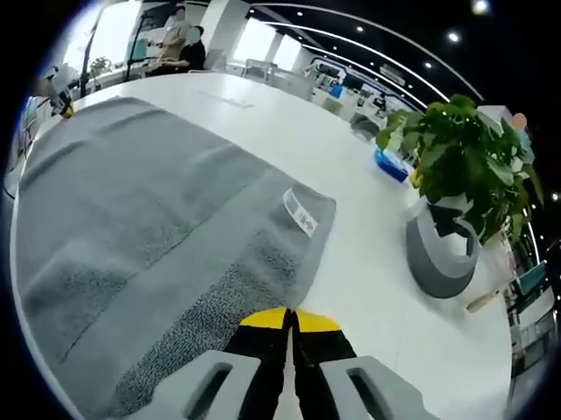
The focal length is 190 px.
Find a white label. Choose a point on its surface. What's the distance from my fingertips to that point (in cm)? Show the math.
Where the fingertips would meet: at (302, 297), depth ≈ 12.8 cm
White label: at (302, 218), depth ≈ 18.7 cm
Forward = object depth - fingertip depth = 18.7 - 12.8 = 5.9 cm
Right of the fingertips ≈ 0.5 cm
Down from the fingertips ≈ -5.9 cm
Total distance = sqrt(forward^2 + right^2 + down^2) = sqrt(5.9^2 + 0.5^2 + (-5.9)^2) = 8.4 cm
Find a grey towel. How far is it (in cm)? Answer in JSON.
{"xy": [159, 235], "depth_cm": 11.5}
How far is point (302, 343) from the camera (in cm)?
6.8
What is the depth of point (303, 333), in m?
0.076
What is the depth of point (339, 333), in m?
0.075
